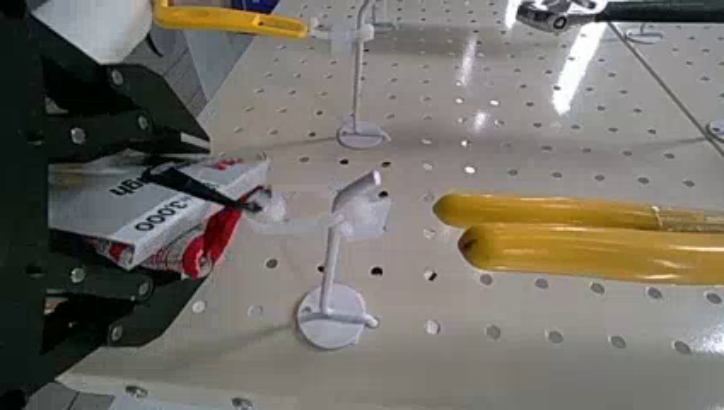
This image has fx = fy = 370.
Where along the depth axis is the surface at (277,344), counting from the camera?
approximately 0.173 m
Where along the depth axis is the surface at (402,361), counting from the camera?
approximately 0.168 m
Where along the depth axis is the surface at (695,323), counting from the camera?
approximately 0.179 m
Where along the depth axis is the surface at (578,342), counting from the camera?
approximately 0.173 m
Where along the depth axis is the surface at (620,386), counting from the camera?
approximately 0.160 m
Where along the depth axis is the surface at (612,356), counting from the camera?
approximately 0.169 m
